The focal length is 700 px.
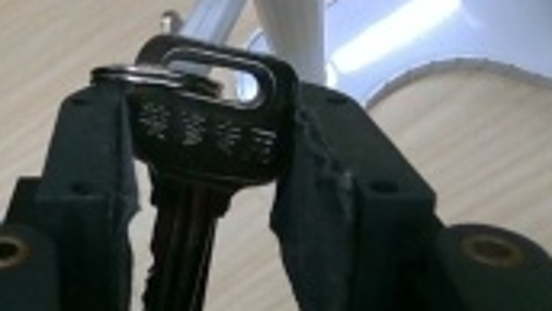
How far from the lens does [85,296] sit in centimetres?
7.7

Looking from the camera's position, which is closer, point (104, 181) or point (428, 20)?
point (104, 181)

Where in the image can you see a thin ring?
[136, 78]

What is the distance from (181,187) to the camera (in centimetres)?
10.8

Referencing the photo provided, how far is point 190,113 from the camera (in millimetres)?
104

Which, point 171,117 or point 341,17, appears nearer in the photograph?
point 171,117

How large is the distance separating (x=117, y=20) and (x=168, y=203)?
0.238 m

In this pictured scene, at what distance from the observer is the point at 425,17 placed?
0.305 m

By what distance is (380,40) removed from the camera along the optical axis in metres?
0.305

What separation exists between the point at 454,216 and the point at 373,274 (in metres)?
0.238

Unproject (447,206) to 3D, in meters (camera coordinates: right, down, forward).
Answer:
(0.069, 0.021, 0.311)

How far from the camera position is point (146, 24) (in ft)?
1.074

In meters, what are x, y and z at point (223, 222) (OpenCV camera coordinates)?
(-0.025, 0.030, 0.315)

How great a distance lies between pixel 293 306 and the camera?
12.20 inches

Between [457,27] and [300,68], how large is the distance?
9.9 centimetres

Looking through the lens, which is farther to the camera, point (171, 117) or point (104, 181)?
point (171, 117)

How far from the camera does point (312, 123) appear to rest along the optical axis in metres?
0.097

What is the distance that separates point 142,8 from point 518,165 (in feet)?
0.587

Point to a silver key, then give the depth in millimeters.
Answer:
(207,129), 104 millimeters
